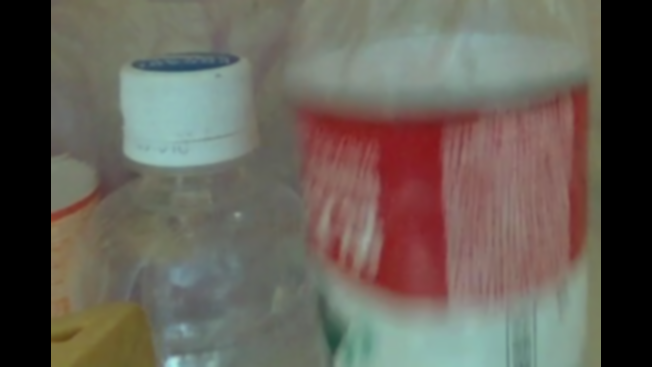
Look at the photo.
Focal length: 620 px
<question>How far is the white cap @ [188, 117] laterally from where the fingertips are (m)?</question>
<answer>Left by 0.043 metres</answer>
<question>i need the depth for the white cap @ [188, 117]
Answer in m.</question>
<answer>Approximately 0.134 metres</answer>
